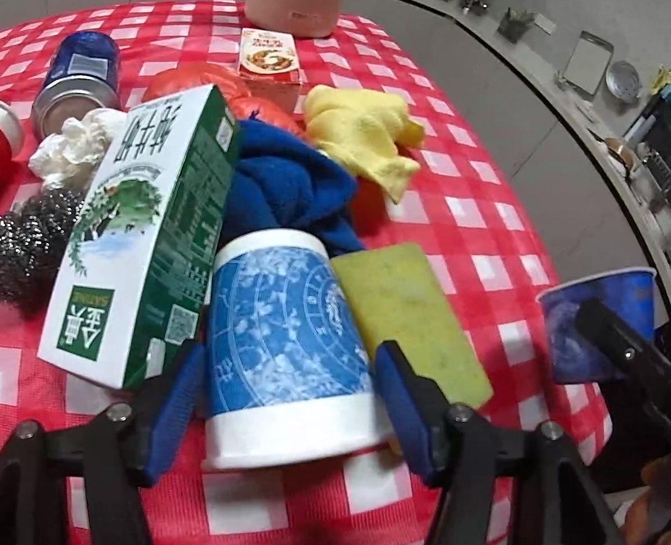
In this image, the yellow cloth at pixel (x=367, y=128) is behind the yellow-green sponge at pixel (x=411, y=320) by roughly 0.04 metres.
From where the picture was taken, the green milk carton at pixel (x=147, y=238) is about 0.10 metres away.
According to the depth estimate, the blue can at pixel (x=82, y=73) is 0.13 metres from the camera.
